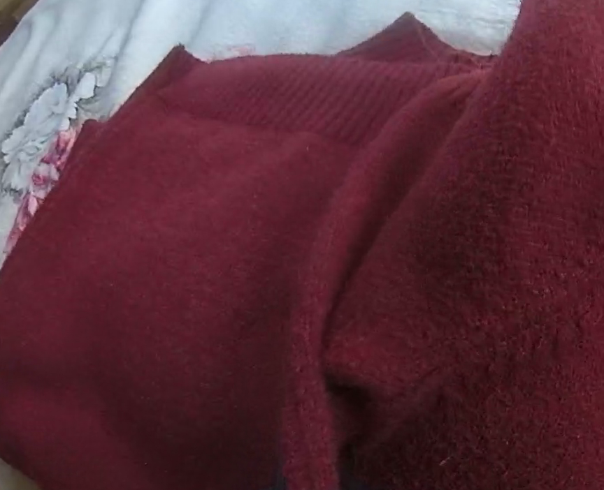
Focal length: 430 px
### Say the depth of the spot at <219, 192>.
roughly 20.3cm

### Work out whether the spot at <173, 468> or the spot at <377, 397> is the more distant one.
the spot at <173, 468>

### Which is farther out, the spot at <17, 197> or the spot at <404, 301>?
the spot at <17, 197>

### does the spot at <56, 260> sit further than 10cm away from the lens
yes

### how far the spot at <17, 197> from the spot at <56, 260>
roughly 15.1cm

